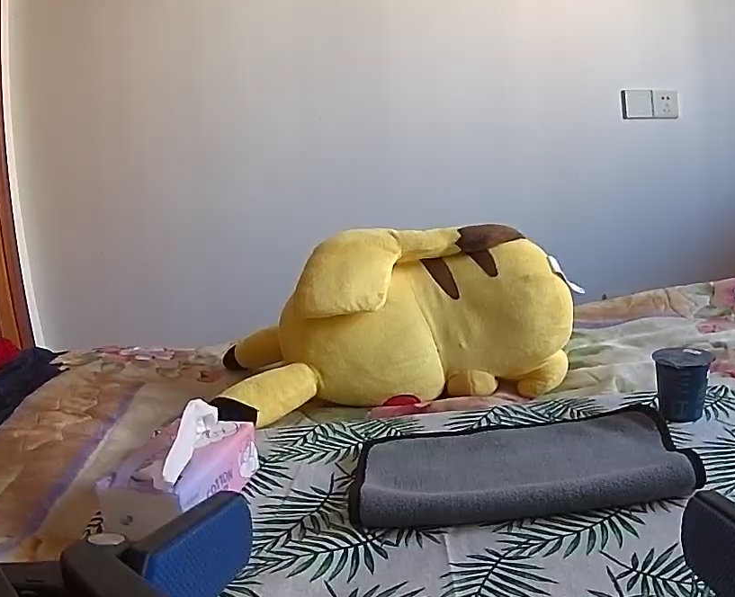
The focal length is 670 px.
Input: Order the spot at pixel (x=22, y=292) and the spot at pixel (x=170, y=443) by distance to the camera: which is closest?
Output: spot at pixel (x=170, y=443)
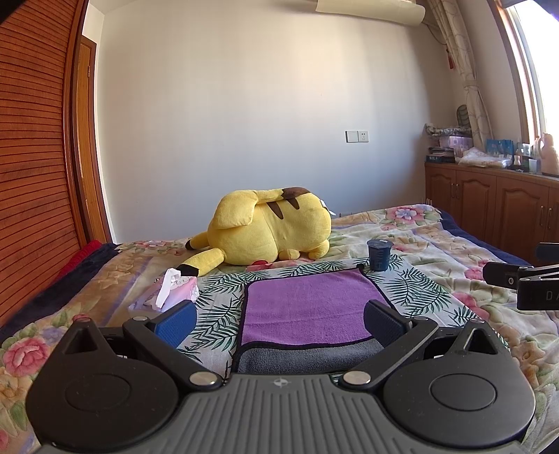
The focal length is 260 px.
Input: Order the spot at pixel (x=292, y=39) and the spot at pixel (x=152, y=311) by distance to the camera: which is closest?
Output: spot at pixel (x=152, y=311)
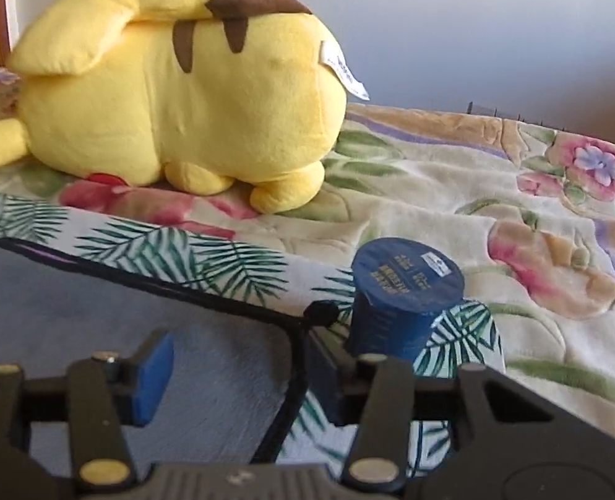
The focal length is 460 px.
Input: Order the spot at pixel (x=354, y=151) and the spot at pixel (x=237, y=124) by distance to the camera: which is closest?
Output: spot at pixel (x=237, y=124)
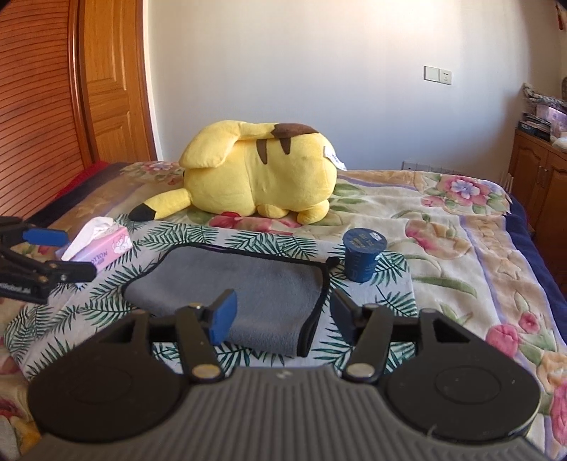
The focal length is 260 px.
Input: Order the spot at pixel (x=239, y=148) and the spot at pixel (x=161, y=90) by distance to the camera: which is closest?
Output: spot at pixel (x=239, y=148)
